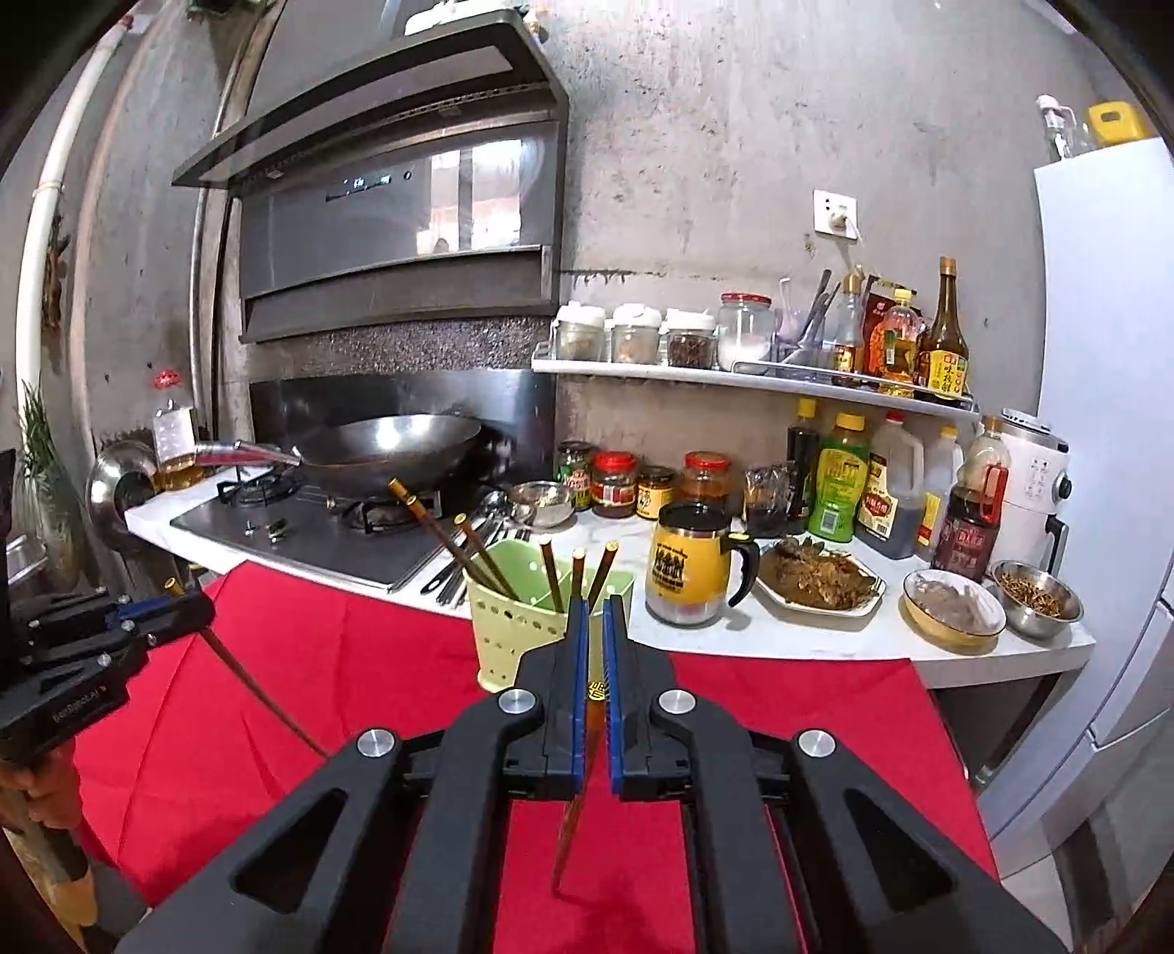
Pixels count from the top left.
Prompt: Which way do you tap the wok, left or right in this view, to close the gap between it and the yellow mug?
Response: Right.

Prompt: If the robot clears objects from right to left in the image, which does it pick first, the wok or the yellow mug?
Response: The yellow mug.

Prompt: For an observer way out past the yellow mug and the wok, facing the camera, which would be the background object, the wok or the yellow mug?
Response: The yellow mug.

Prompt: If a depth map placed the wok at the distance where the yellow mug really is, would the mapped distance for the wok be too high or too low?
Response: Too low.

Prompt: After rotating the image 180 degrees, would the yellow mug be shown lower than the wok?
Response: No.

